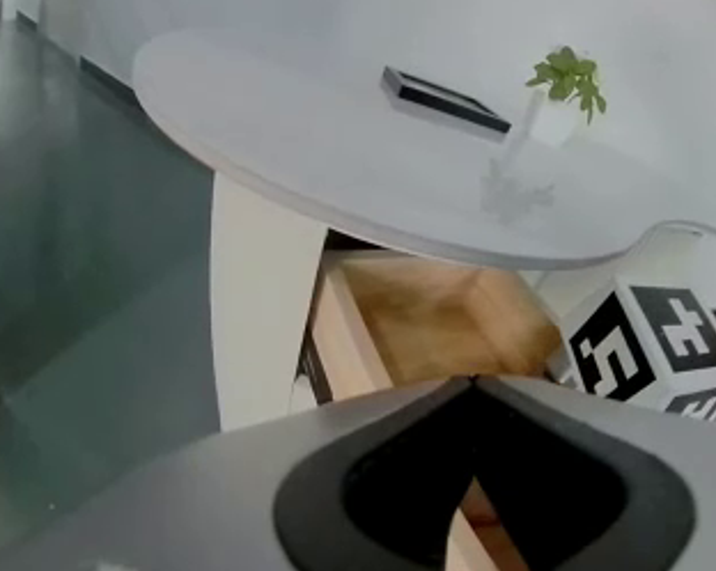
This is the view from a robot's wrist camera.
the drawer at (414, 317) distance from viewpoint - 42.2 centimetres
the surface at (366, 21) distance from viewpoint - 96.9 centimetres
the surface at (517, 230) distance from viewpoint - 17.1 centimetres
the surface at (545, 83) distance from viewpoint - 37.0 centimetres
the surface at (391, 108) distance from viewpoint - 30.0 centimetres
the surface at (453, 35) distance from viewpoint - 85.9 centimetres
